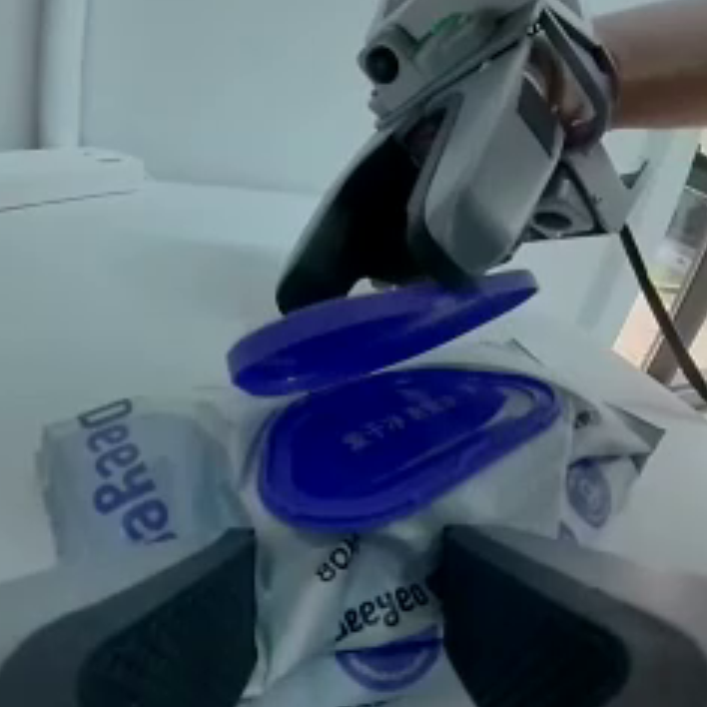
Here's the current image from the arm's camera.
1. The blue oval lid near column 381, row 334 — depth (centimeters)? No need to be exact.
12
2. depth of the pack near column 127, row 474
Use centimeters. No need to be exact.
11
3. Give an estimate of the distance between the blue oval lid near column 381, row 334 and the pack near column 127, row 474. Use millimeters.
76
